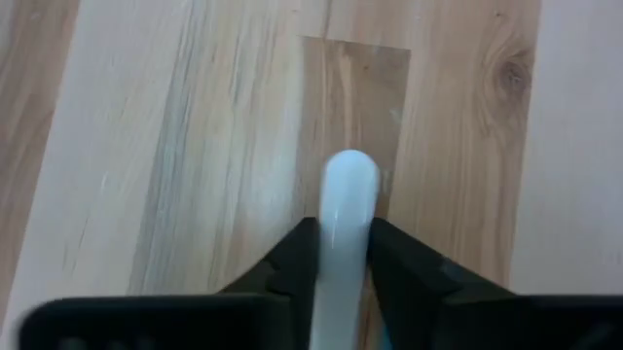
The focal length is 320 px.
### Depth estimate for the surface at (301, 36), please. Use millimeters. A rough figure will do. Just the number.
108

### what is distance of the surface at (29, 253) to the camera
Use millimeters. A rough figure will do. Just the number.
113

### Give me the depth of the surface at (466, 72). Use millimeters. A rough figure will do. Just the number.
103

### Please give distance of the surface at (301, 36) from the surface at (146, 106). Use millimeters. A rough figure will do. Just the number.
60

